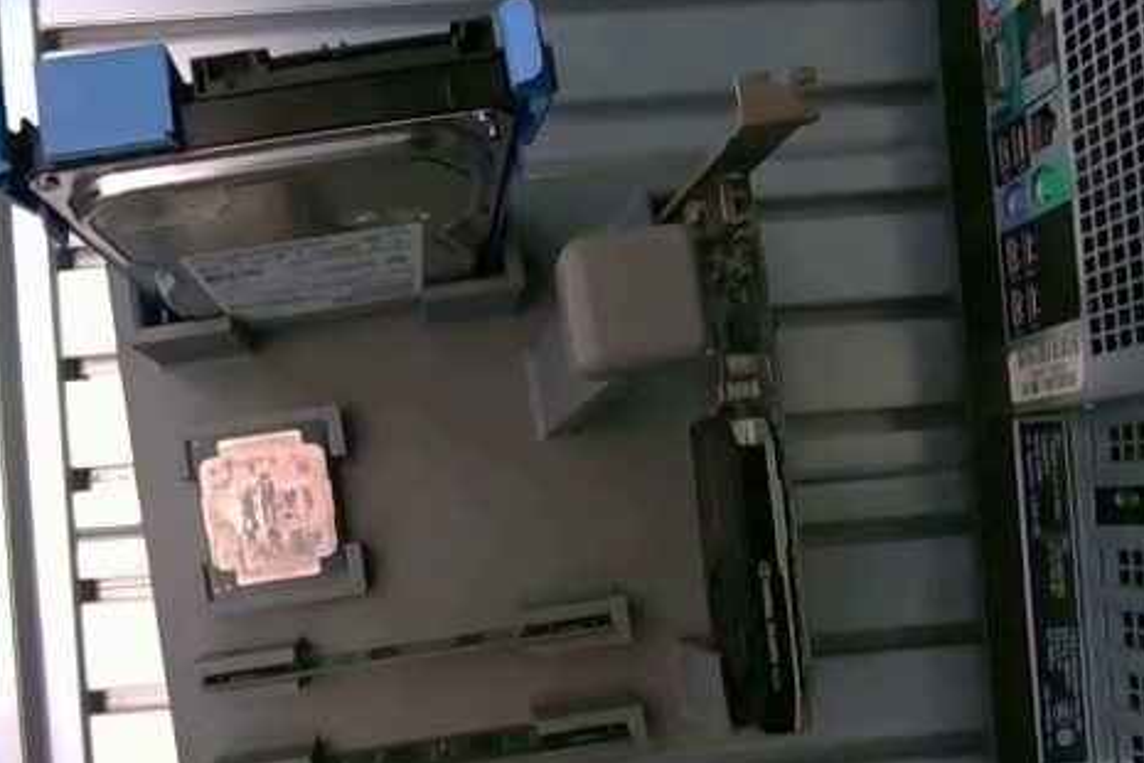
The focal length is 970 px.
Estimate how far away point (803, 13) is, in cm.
35.1
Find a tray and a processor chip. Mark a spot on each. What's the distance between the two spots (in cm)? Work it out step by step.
Tray: pixel (476, 527), depth ≈ 33.8 cm
Processor chip: pixel (266, 508), depth ≈ 32.4 cm
Gap across the image ≈ 7.1 cm
Depth gap = 33.8 - 32.4 = 1.4 cm
Straight-line distance = √(gap across the image² + depth gap²) = √(7.1² + 1.4²) = 7.2 cm
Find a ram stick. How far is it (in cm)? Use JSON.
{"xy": [414, 643], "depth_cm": 33.5}
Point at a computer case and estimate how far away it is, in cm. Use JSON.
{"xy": [1128, 402], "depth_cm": 29.3}
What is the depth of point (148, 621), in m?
0.343
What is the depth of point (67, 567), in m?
0.344
